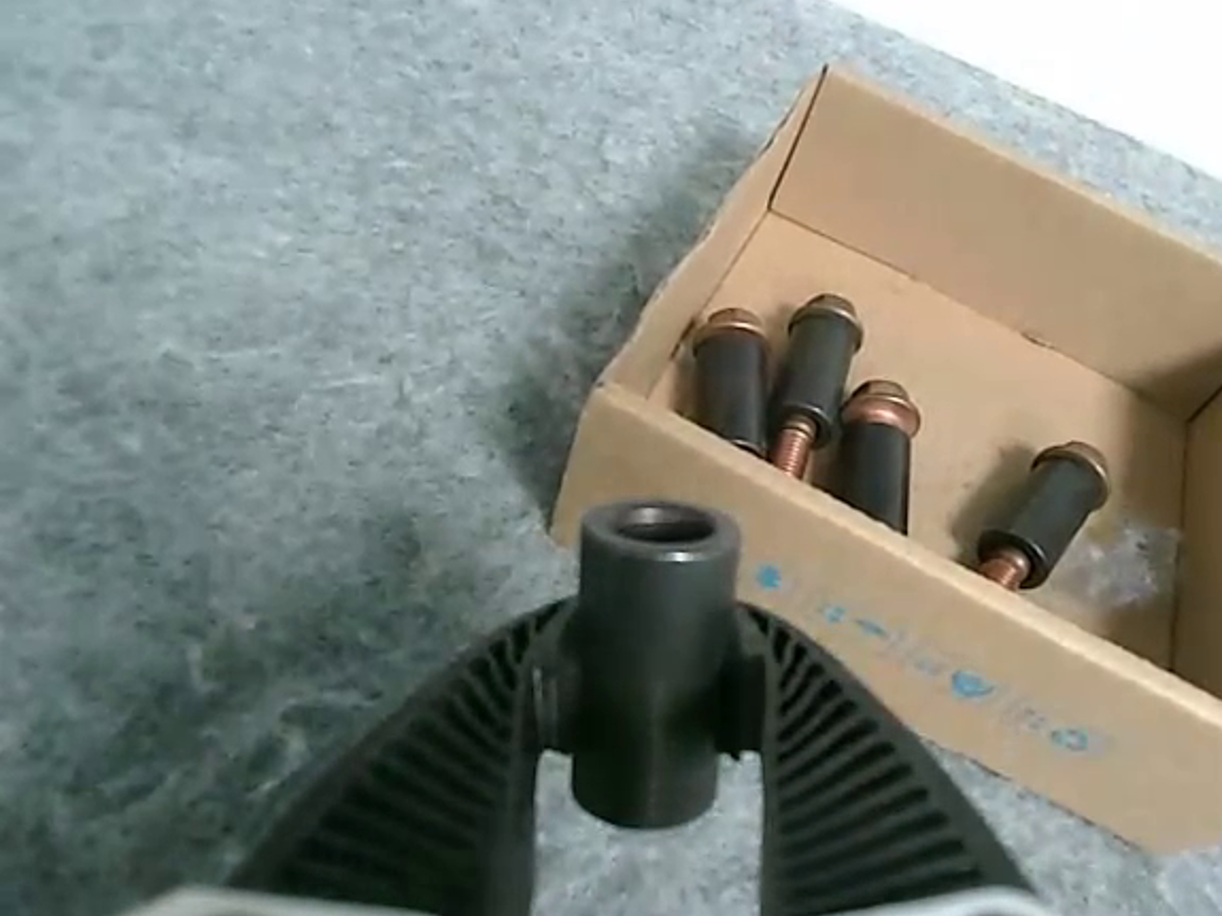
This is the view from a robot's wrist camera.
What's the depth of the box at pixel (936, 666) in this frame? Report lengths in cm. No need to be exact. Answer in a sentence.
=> From the viewpoint of this photo, the box at pixel (936, 666) is 19 cm away.
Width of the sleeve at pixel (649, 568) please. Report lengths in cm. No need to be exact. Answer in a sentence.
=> Width-wise, the sleeve at pixel (649, 568) comes in at 2 cm.
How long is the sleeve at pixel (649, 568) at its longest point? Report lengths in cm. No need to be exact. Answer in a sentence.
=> The overall length of the sleeve at pixel (649, 568) works out to 4 cm.
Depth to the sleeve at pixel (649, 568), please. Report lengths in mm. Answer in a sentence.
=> The sleeve at pixel (649, 568) has a depth from the camera of 105 mm.
